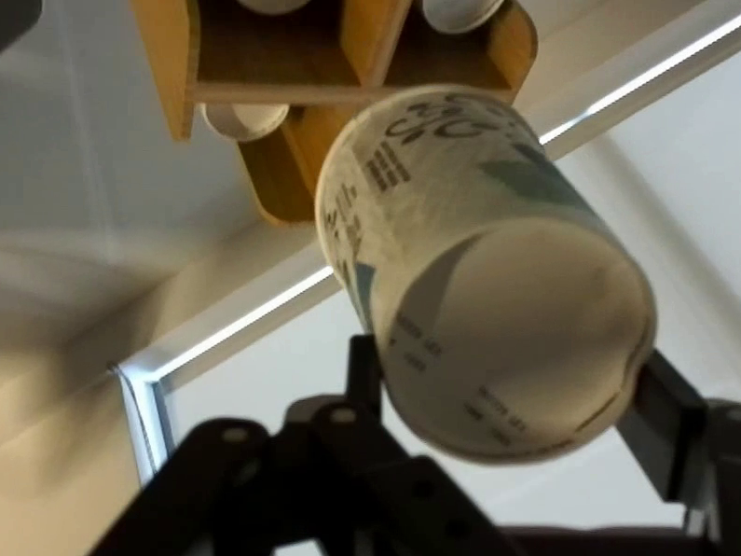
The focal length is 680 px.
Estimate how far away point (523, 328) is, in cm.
14.3
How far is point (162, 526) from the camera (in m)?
0.093
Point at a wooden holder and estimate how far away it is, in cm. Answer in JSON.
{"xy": [322, 58], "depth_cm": 41.1}
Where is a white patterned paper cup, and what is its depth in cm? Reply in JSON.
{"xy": [492, 280], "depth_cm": 13.7}
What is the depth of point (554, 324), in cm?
14.3
